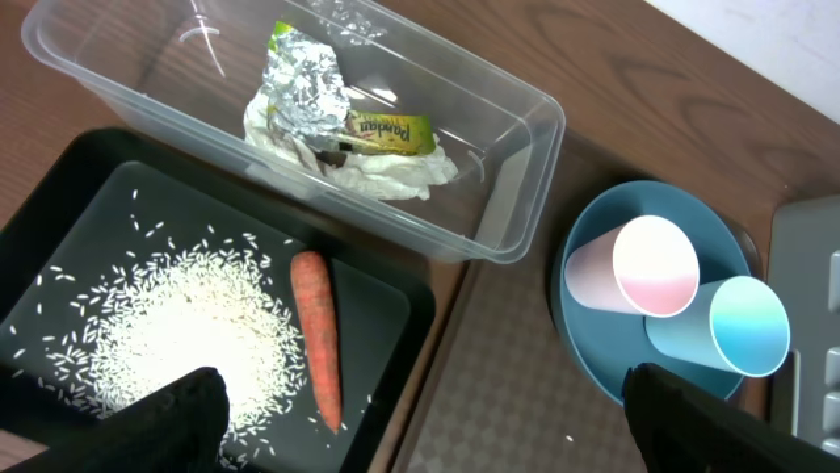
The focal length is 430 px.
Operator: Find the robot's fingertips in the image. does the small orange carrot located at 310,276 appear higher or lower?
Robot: higher
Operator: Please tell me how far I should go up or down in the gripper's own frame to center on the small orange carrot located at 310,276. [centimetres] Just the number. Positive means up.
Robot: -8.9
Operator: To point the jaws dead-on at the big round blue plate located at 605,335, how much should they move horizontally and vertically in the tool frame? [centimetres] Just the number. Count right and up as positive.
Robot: (+16.7, -17.9)
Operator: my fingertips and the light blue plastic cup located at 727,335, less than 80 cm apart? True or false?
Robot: true
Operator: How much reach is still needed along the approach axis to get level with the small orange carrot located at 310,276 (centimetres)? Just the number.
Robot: 19.4
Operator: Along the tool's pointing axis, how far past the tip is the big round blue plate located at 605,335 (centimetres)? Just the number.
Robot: 23.9
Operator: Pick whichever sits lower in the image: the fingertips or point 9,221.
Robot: the fingertips
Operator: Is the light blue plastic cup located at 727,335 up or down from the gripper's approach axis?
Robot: down
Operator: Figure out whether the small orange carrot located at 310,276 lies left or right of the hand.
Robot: left
